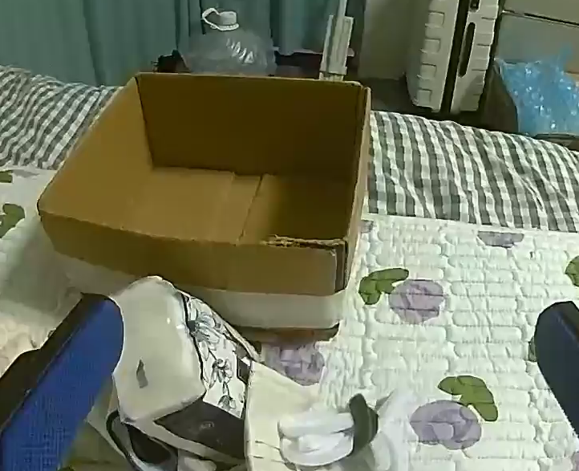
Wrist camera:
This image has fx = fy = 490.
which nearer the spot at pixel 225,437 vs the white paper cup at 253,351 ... white paper cup not found
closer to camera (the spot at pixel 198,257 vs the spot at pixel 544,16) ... the spot at pixel 198,257
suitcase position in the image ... 453,42
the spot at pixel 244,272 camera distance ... 0.311 m
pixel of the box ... 210,172
